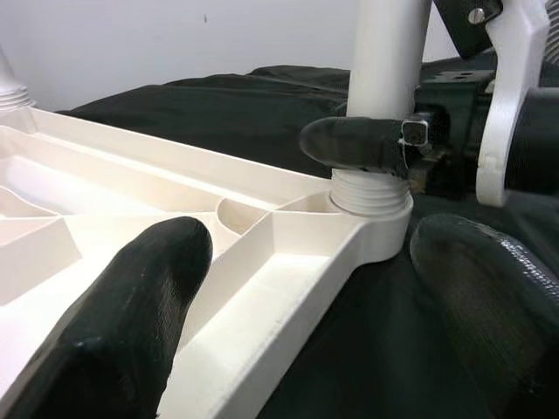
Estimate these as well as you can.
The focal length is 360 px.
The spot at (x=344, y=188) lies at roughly 21 cm from the camera.
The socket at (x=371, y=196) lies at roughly 21 cm from the camera.
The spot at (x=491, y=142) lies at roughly 15 cm from the camera.
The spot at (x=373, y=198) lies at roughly 21 cm from the camera.
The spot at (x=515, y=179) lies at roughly 15 cm from the camera.
